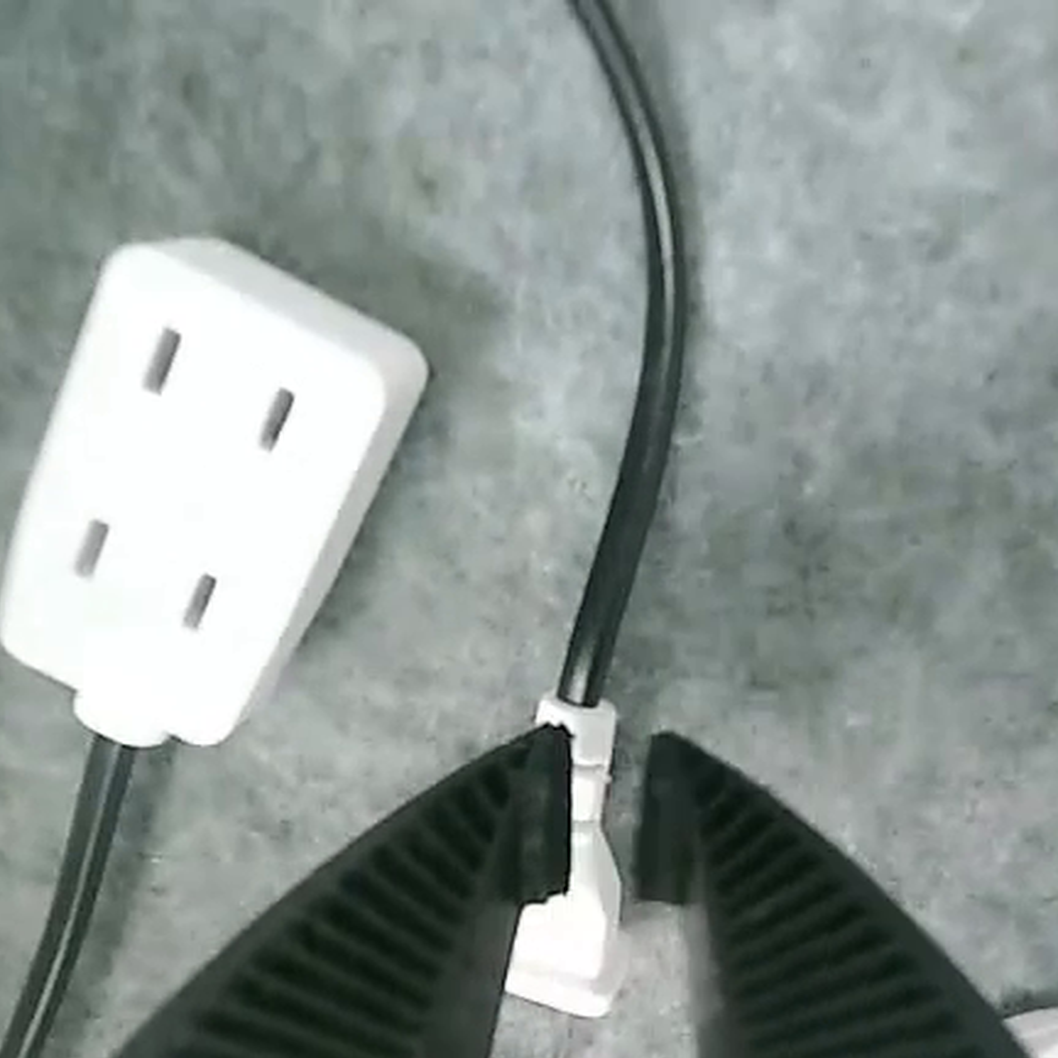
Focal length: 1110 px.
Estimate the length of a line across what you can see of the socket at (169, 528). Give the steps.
Physical size ≈ 6.0 cm
Endpoints: (81, 719), (288, 274)
Size in pixels = √((288 - 81)² + (719 - 274)²) = 491 px
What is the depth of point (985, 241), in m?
0.130
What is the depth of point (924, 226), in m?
0.129
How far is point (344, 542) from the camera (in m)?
0.136
